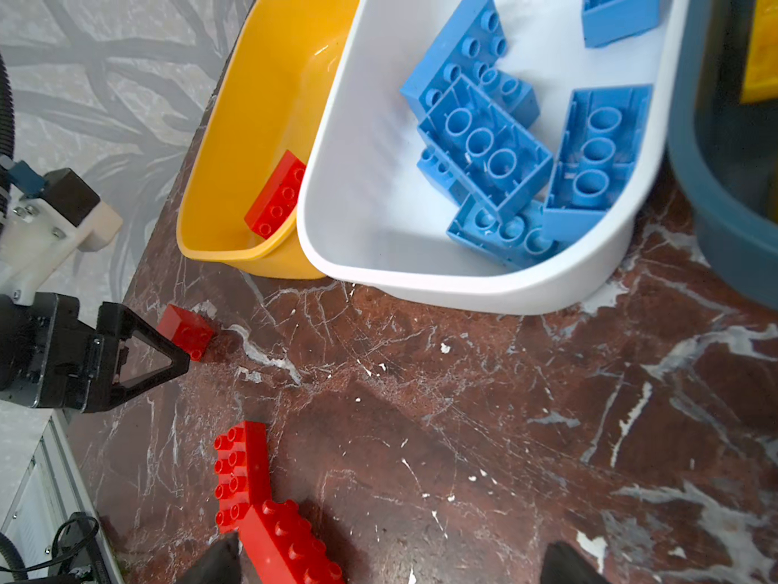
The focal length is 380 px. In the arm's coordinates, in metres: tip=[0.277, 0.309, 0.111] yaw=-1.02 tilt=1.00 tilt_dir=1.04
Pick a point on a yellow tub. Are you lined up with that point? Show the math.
Yellow tub: pixel (277, 85)
Where the gripper would land if lowered vertically: (510, 531)
Error right in the image ≈ -0.163 m
Error up in the image ≈ 0.348 m
Image right, in the arm's axes = (cos(yaw), sin(yaw)) = (cos(-1.02), sin(-1.02)) = (0.523, -0.852)
Image up, in the arm's axes = (-sin(yaw), cos(yaw)) = (0.852, 0.523)
Move = error right * image right + error up * image up = -0.163 * (0.523, -0.852) + 0.348 * (0.852, 0.523) = (0.211, 0.321) m
Target = tip + move = (0.277, 0.309) + (0.211, 0.321) = (0.488, 0.630) m
Distance to move = sqrt(0.211^2 + 0.321^2) = 0.384 m
Lined up (within 0.02 m)? 0.384 >= 0.02, so no
